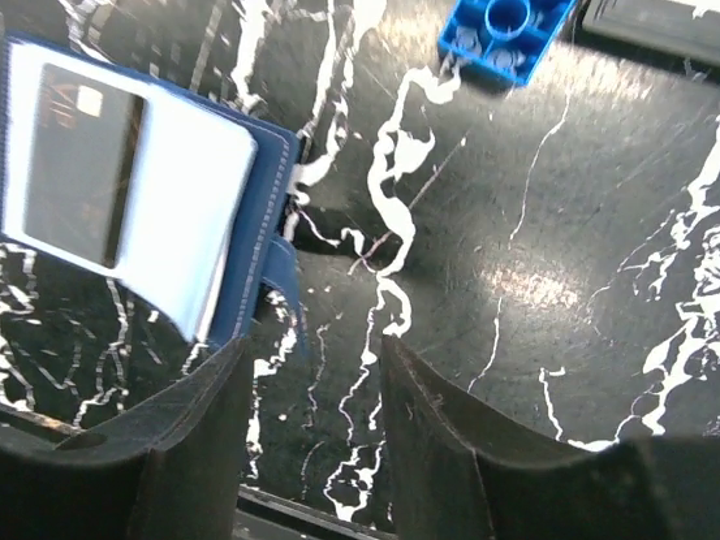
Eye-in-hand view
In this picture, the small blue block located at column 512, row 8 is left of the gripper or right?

right

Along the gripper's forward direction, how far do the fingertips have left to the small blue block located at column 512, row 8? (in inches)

3.4 inches

